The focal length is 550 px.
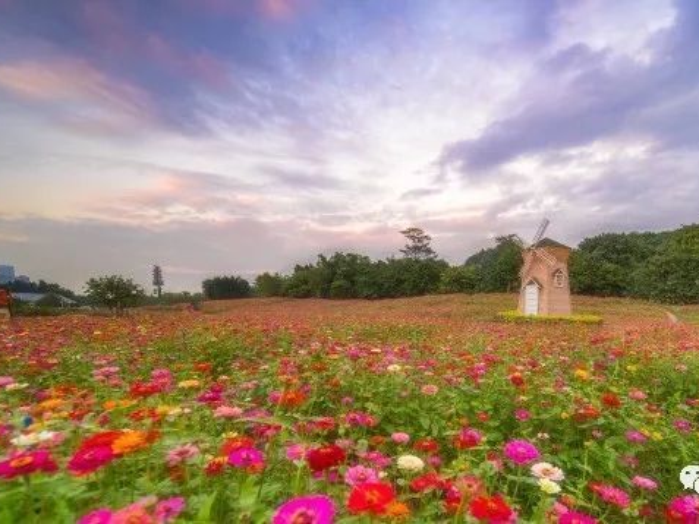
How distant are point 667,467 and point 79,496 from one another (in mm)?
3990

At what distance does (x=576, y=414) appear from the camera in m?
3.76

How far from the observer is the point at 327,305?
3370 cm

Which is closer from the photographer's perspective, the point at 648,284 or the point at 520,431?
the point at 520,431

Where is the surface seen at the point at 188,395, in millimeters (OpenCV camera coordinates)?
(-1170, 980, 4059)

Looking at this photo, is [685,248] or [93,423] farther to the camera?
[685,248]

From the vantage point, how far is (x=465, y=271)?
128 feet

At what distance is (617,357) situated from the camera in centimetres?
677

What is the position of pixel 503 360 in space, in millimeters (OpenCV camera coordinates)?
(1680, 1080, 5864)

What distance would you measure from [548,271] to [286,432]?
21.1 meters

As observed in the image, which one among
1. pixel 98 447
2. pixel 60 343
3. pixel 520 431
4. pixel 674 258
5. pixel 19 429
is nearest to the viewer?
pixel 98 447

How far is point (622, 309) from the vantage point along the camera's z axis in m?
26.2

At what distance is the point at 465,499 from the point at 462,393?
2802mm

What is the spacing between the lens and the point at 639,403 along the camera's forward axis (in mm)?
4621

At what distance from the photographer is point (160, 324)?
12.8 metres

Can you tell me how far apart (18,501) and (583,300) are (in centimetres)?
3224

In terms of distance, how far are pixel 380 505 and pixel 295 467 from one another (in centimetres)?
120

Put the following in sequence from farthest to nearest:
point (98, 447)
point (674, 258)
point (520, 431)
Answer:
point (674, 258) > point (520, 431) > point (98, 447)

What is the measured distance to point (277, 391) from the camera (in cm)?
413

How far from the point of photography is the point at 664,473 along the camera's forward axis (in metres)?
3.87

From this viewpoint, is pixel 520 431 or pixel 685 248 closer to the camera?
pixel 520 431

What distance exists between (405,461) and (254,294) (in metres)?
47.8

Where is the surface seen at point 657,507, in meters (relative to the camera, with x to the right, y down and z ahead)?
(2.08, 1.66, 3.58)
